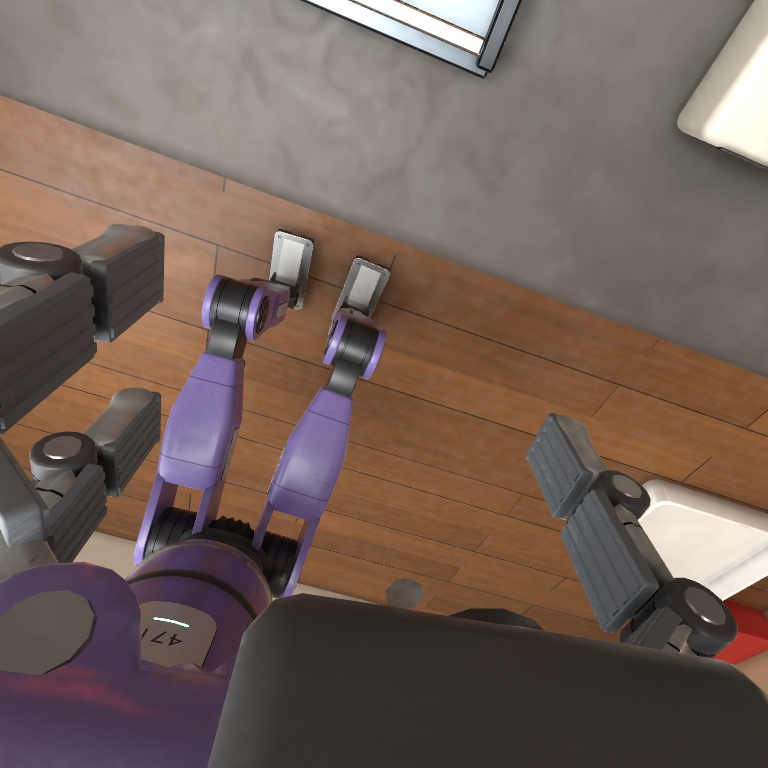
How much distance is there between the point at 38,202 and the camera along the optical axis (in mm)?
1168

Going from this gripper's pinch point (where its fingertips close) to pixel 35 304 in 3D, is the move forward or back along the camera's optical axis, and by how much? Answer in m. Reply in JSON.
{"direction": "back", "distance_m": 0.073}

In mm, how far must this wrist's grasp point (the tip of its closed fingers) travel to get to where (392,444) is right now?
1456

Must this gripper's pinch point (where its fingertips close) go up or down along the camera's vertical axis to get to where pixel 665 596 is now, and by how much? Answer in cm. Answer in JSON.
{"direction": "down", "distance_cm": 4.4}

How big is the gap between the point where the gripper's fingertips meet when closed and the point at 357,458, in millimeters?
1527

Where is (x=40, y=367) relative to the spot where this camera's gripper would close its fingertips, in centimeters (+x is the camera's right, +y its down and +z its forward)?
(-5.6, -0.6, -6.9)

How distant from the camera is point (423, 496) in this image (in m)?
1.754

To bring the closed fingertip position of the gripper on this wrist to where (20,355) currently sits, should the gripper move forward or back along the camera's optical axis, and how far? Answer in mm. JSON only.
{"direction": "back", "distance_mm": 75}

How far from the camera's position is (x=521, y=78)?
1.025ft

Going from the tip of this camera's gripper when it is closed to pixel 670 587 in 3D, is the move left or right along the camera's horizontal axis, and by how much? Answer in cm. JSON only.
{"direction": "right", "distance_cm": 7.2}

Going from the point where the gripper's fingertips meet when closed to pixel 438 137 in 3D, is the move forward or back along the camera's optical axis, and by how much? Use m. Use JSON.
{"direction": "forward", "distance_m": 0.185}

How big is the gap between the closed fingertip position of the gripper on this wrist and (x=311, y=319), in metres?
1.189

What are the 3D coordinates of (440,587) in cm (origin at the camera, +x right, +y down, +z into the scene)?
(26.6, 95.9, 215.5)

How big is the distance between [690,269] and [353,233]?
0.878 meters

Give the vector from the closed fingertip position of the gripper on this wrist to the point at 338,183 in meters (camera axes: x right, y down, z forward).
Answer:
(-0.029, -0.163, 0.211)

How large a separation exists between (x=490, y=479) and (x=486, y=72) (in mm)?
1501

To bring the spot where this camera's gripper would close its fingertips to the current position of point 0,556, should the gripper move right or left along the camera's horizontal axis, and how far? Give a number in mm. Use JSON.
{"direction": "left", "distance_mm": 33}

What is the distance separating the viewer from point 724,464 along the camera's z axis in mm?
1513

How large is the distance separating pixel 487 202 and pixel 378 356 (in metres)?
0.431

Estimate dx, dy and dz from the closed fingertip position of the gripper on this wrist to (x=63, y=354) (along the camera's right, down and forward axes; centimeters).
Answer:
(-5.6, -0.9, -6.3)
